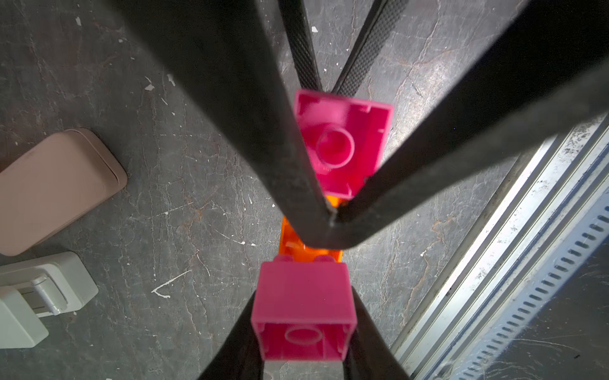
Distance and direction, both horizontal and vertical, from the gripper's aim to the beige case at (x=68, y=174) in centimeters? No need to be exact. left by 23 centimetres and up by 0 centimetres
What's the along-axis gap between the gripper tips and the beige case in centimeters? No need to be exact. 12 centimetres
